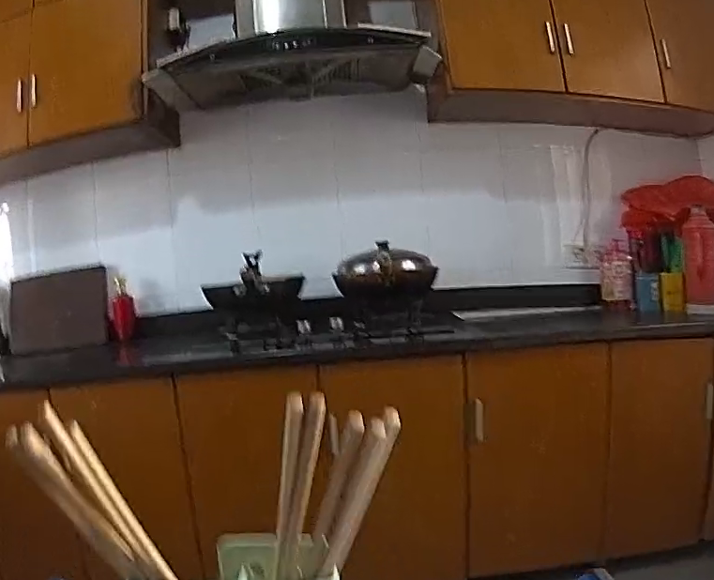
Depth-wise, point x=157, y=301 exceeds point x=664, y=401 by 0.52 m.
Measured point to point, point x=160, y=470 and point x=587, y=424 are 1.15 m apart.
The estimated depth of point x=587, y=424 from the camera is 1.44 m.
